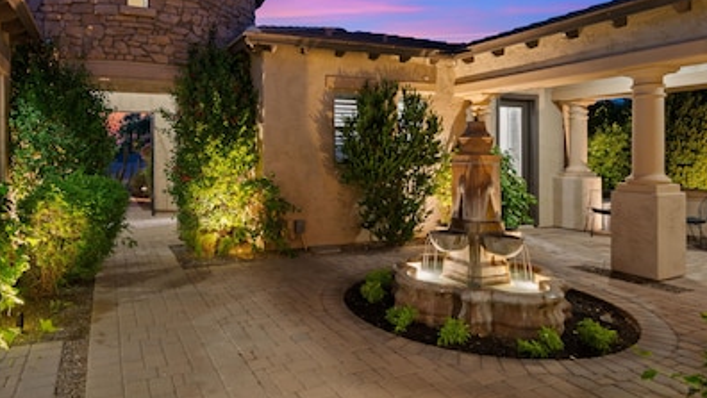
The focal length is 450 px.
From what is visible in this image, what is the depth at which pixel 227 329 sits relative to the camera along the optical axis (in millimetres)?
4998

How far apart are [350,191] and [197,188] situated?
10.3 ft

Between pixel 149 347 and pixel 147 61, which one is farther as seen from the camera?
pixel 147 61

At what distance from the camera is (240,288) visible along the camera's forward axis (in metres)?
6.49

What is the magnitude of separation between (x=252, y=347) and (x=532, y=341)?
2.78m

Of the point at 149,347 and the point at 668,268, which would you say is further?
the point at 668,268

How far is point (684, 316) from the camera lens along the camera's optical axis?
619 centimetres

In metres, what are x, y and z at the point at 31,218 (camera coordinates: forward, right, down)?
(4.87, -3.81, 0.25)

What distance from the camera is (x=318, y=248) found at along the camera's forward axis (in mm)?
9175

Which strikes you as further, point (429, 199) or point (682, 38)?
point (429, 199)

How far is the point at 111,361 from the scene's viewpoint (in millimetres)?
4087

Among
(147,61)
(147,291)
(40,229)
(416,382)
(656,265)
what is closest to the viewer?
(416,382)

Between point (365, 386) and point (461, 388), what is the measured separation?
788 millimetres

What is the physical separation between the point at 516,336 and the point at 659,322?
1.89 m

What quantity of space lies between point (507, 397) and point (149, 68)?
8.73 m

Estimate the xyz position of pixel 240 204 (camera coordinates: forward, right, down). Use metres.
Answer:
(8.02, -2.08, 0.08)

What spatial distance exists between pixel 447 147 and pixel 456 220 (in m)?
4.53

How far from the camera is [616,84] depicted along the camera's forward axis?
34.7 feet

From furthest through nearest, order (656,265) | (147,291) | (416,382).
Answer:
(656,265)
(147,291)
(416,382)

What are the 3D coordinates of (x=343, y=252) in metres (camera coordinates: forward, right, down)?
(9.10, -0.27, 1.01)

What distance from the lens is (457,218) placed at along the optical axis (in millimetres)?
6235

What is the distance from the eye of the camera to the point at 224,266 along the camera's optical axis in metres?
7.63

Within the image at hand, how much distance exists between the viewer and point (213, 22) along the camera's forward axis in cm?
989
